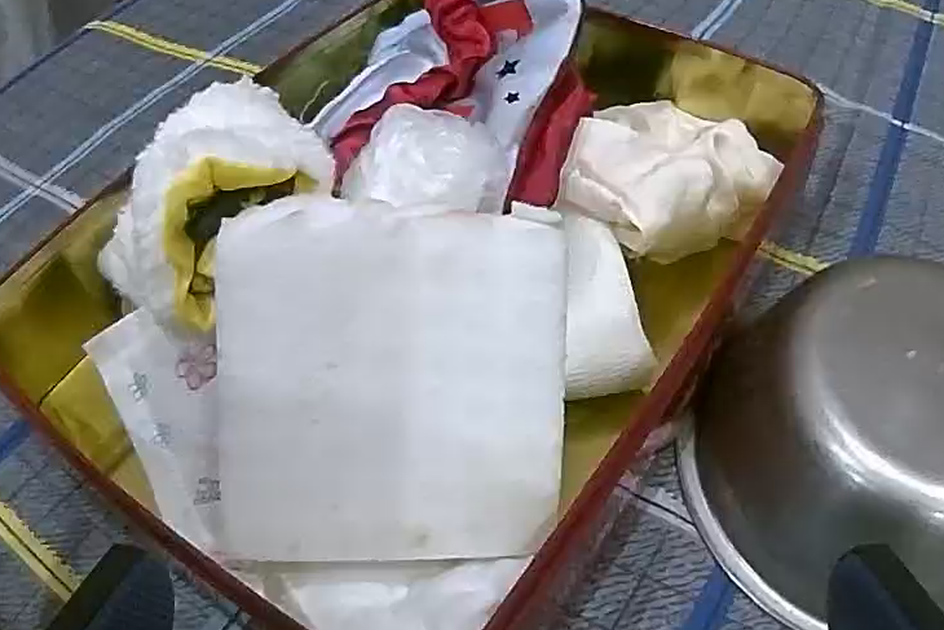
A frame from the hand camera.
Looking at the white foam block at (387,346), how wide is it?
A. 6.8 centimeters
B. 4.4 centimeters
A. 6.8 centimeters
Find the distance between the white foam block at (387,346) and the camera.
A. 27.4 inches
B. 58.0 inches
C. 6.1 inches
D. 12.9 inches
C. 6.1 inches
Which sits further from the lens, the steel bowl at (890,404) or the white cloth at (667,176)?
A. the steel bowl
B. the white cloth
B. the white cloth
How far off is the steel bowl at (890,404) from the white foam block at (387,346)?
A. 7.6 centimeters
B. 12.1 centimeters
B. 12.1 centimeters
